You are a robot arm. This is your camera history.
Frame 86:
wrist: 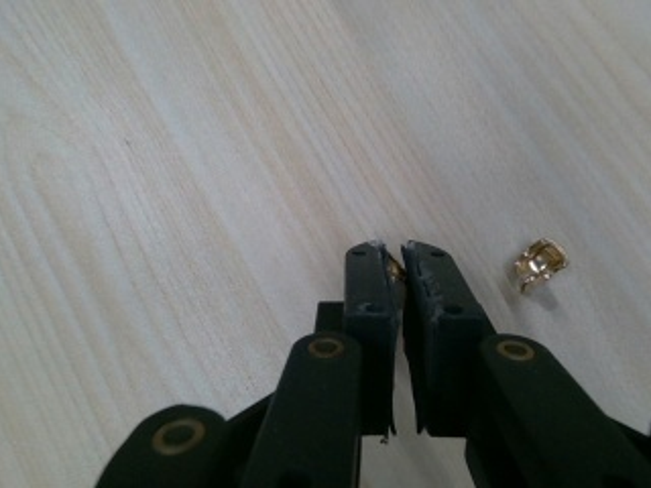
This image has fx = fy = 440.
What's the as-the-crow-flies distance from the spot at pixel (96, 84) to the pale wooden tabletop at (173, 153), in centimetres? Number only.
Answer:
3.0
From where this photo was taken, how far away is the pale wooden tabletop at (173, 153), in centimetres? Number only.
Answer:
12.4
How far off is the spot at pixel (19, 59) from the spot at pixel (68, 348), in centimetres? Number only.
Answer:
8.2
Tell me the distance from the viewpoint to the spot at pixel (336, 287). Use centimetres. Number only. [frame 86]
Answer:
11.9
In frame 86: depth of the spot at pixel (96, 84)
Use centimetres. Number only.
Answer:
12.7
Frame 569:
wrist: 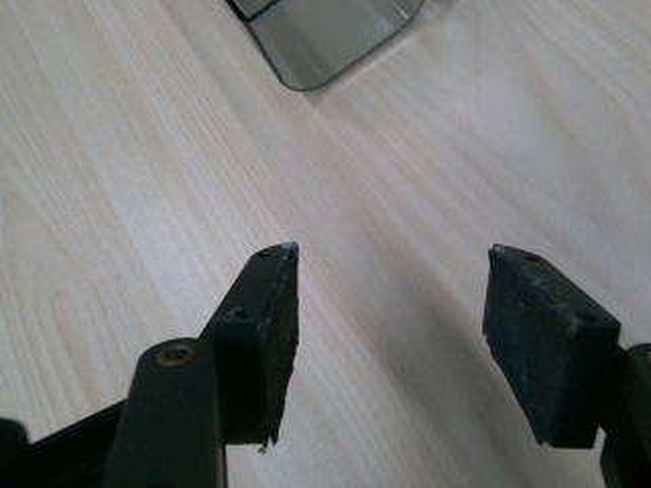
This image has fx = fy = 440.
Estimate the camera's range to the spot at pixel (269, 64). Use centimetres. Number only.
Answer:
16.9
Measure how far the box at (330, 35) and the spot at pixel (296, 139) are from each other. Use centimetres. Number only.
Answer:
4.3
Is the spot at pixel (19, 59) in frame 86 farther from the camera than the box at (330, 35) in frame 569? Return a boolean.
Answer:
False
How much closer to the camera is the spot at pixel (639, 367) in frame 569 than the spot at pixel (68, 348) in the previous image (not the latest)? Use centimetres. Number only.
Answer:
6.3
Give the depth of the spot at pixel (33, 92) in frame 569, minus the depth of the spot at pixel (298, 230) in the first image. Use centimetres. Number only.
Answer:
7.3
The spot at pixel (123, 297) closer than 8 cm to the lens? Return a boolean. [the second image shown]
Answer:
False
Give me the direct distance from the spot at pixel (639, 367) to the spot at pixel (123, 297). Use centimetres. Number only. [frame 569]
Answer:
15.5
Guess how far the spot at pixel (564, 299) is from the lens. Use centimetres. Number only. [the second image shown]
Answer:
7.0
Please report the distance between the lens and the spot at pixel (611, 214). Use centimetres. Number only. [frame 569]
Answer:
12.9
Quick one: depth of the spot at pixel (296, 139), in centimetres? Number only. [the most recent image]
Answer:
15.9
